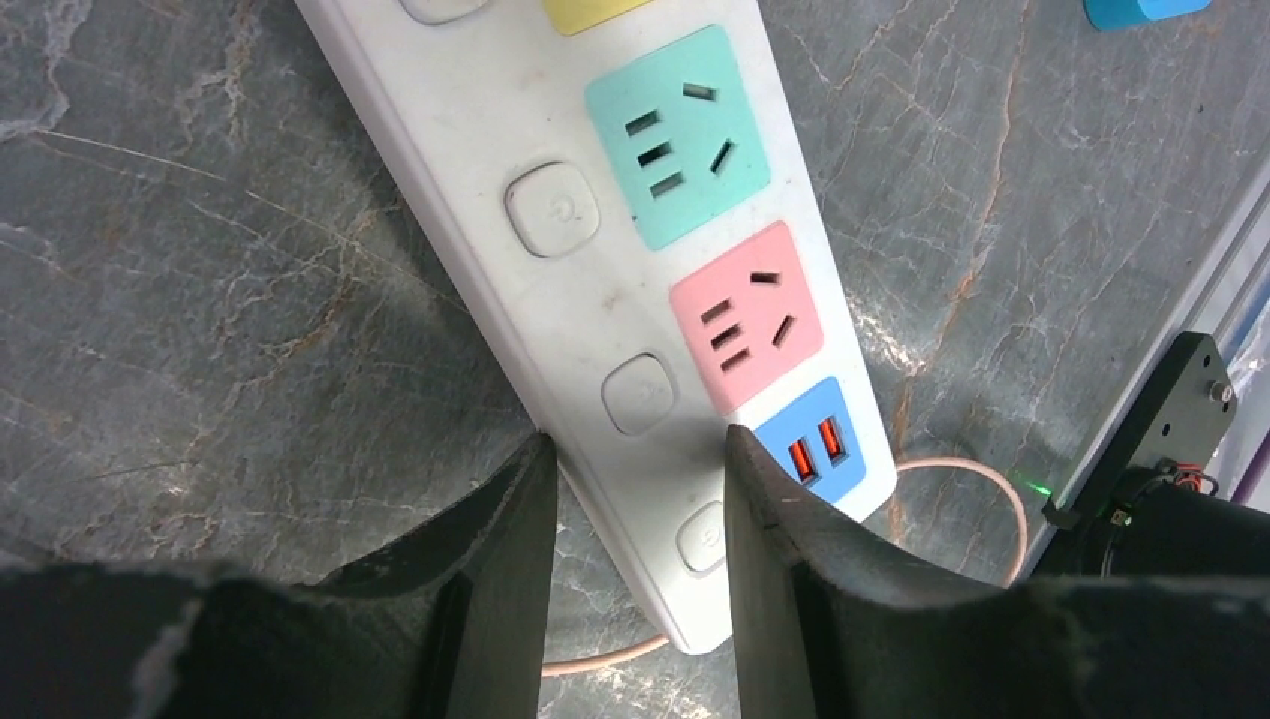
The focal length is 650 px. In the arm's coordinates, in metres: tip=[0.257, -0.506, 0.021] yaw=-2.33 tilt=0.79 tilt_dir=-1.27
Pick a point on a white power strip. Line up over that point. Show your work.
White power strip: at (589, 149)
Going straight down, the gripper lands at: (637, 442)
Error right in the image ~ -0.015 m
Error up in the image ~ 0.063 m
Image right, in the arm's axes = (cos(yaw), sin(yaw)) = (cos(-2.33), sin(-2.33)) = (-0.688, -0.725)
Image up, in the arm's axes = (-sin(yaw), cos(yaw)) = (0.725, -0.688)
Move = error right * image right + error up * image up = -0.015 * (-0.688, -0.725) + 0.063 * (0.725, -0.688) = (0.056, -0.032) m
New position = tip + move = (0.257, -0.506) + (0.056, -0.032) = (0.313, -0.538) m
Distance to move = sqrt(0.056**2 + (-0.032)**2) = 0.064 m
Lined up before moving (within 0.02 m)? 0.064 >= 0.02, so no
